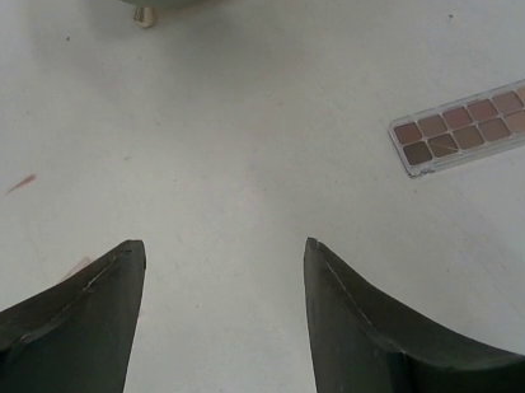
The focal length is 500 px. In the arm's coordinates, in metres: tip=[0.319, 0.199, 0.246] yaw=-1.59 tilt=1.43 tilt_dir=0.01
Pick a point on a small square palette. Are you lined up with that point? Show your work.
Small square palette: pixel (521, 113)
Spot straight below the gripper: (299, 391)
Gap right in the picture ≈ 0.190 m
Gap up in the picture ≈ 0.202 m
Picture right, in the arm's axes = (cos(yaw), sin(yaw)) = (cos(-1.59), sin(-1.59)) = (-0.019, -1.000)
Picture up, in the arm's axes = (-sin(yaw), cos(yaw)) = (1.000, -0.019)
Move = gap right × picture right + gap up × picture up = 0.190 × (-0.019, -1.000) + 0.202 × (1.000, -0.019) = (0.198, -0.194) m
New position = tip + move = (0.319, 0.199) + (0.198, -0.194) = (0.517, 0.005) m
Length of the move = √(0.198² + (-0.194)²) = 0.277 m
Lined up (within 0.02 m)? 0.277 ≥ 0.02, so no
